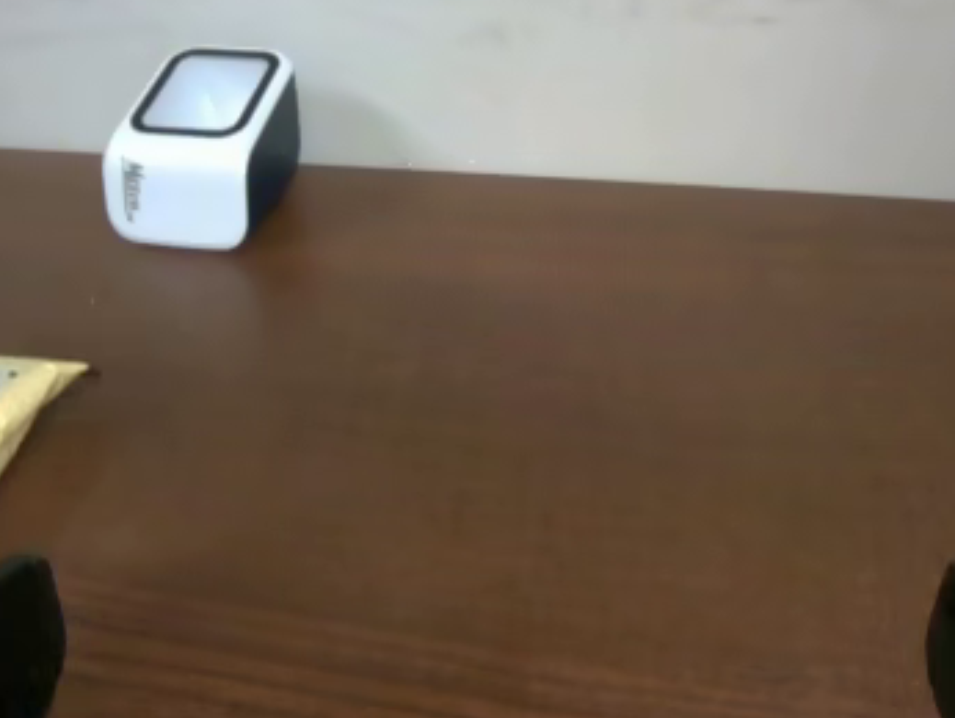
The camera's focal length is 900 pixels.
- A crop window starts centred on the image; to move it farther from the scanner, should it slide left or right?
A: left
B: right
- B
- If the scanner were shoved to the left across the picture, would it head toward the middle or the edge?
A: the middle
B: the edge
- B
